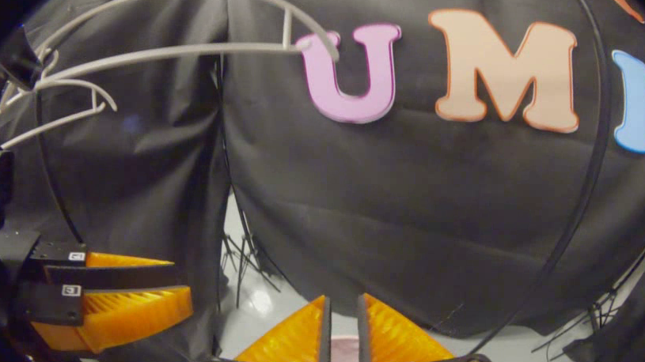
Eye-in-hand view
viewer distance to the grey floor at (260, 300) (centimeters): 105.7
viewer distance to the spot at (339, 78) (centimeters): 59.7
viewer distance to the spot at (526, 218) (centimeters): 44.8
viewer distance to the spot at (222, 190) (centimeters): 87.1
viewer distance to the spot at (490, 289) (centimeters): 54.7
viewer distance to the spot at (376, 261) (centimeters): 70.6
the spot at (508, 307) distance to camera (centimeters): 52.8
